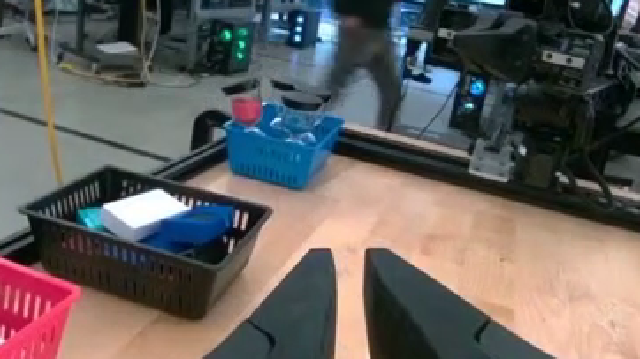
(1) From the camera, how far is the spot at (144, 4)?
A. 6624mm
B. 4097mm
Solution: B
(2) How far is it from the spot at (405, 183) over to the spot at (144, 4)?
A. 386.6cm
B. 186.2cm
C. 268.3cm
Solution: A
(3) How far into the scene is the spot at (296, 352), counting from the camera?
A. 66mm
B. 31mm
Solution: A
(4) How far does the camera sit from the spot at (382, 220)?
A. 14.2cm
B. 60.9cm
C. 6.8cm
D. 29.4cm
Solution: B
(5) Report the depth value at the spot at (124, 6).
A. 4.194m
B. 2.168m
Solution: A
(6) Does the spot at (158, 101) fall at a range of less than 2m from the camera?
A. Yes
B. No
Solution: B
